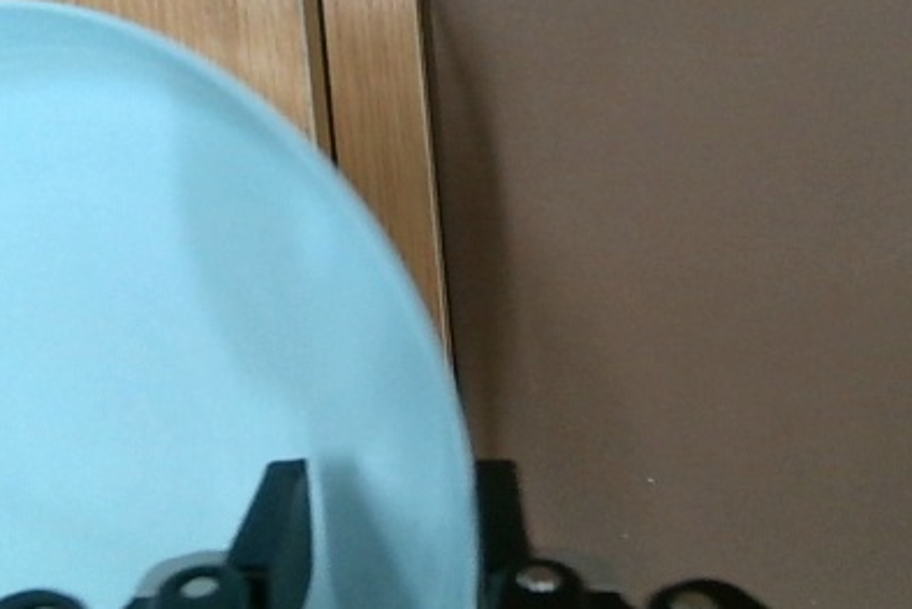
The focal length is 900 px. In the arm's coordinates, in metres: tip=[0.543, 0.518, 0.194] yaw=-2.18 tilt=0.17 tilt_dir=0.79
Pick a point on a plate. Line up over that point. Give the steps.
Plate: at (49, 341)
Spot straight below the gripper: (388, 508)
Offset right in the image: about -0.074 m
Offset up in the image: about 0.025 m
Image right, in the arm's axes = (cos(yaw), sin(yaw)) = (cos(-2.18), sin(-2.18)) = (-0.572, -0.820)
Image up, in the arm's axes = (-sin(yaw), cos(yaw)) = (0.820, -0.572)
Move = offset right * image right + offset up * image up = -0.074 * (-0.572, -0.820) + 0.025 * (0.820, -0.572) = (0.063, 0.046) m
Goal = tip + move = (0.543, 0.518) + (0.063, 0.046) = (0.606, 0.564) m
Distance to move = sqrt(0.063^2 + 0.046^2) = 0.078 m
Already lined up (within 0.02 m)? 0.078 >= 0.02, so no
